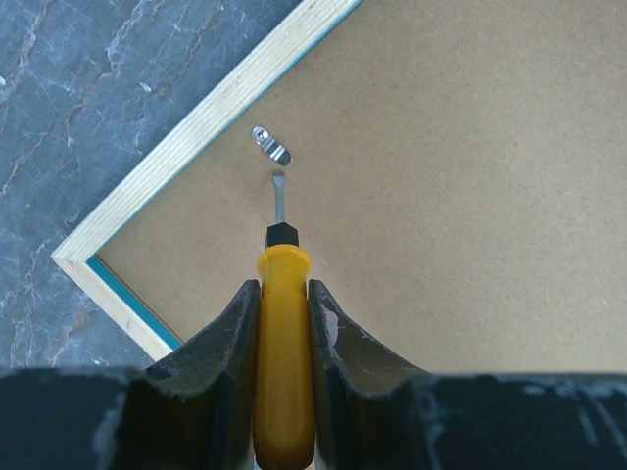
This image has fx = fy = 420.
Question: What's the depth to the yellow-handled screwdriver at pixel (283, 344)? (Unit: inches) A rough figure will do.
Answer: 4 inches

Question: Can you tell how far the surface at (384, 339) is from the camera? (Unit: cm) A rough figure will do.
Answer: 23 centimeters

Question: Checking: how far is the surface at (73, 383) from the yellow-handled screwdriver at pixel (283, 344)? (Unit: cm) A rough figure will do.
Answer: 8 centimeters

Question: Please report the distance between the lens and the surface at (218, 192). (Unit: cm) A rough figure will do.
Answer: 21 centimeters

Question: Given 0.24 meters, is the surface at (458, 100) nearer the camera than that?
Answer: Yes

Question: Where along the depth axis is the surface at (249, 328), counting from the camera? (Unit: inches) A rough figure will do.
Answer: 4 inches

